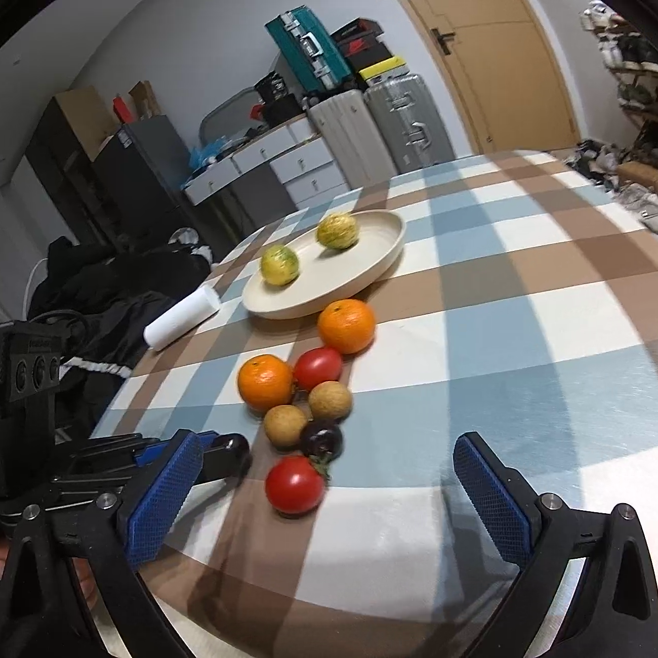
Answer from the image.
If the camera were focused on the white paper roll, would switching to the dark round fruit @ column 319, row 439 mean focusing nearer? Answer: yes
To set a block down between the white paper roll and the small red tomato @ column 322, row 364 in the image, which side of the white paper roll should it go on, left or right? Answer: right
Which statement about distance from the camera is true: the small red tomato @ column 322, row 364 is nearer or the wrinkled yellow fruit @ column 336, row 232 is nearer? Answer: the small red tomato is nearer
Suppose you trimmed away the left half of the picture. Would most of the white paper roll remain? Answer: no
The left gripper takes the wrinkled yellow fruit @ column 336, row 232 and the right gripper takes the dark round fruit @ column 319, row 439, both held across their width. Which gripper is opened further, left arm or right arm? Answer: left arm
